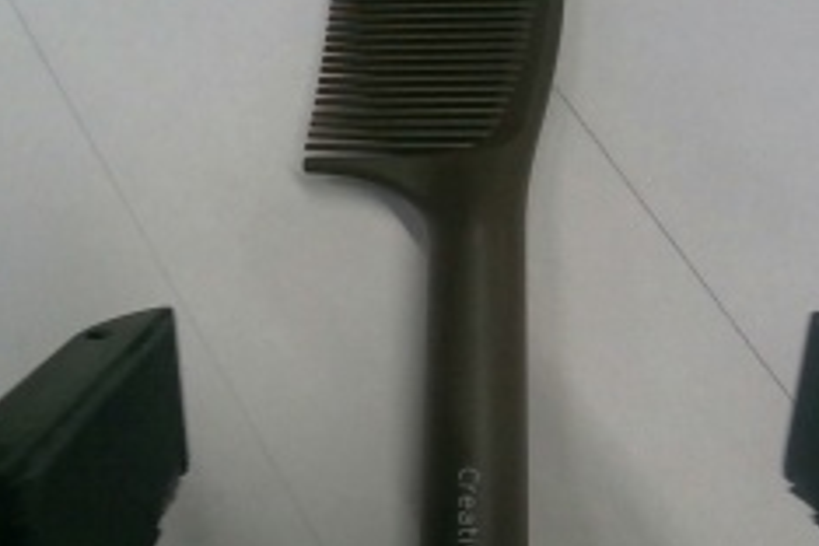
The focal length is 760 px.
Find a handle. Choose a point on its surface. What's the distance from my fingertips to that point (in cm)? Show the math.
Where the fingertips would meet: at (475, 358), depth ≈ 11.2 cm
Handle: at (474, 498), depth ≈ 13.3 cm
Forward = object depth - fingertip depth = 13.3 - 11.2 = 2.1 cm
Right of the fingertips ≈ 0.1 cm
Down from the fingertips ≈ 2.6 cm
Total distance = √(forward² + right² + down²) = √(2.1² + 0.1² + 2.6²) = 3.3 cm
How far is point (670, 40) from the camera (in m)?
0.17
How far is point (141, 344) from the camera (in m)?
0.09
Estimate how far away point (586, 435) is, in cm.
14.8
